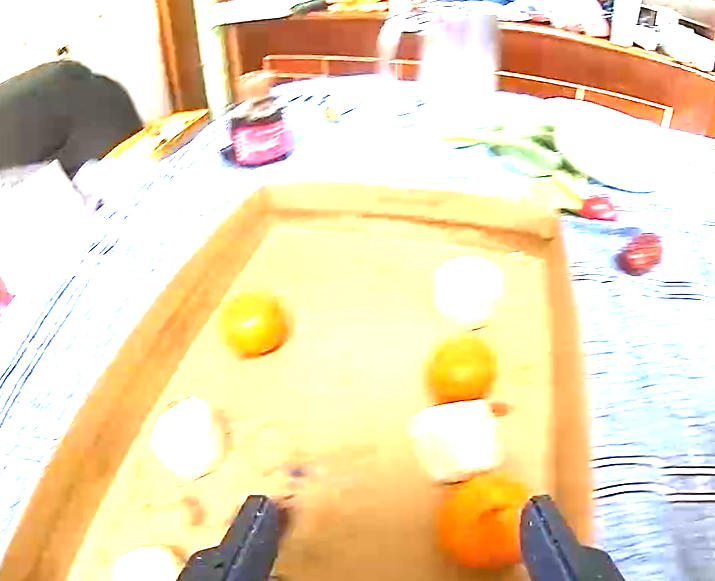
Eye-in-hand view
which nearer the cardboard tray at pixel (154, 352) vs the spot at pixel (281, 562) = spot at pixel (281, 562)
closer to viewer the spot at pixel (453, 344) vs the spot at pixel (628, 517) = spot at pixel (628, 517)
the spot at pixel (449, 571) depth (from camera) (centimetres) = 15.1
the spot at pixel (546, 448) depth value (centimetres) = 19.1
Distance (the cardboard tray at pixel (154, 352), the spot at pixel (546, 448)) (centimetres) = 19.7
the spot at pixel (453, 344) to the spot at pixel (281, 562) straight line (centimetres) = 11.8
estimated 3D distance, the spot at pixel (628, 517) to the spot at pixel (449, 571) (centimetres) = 8.1
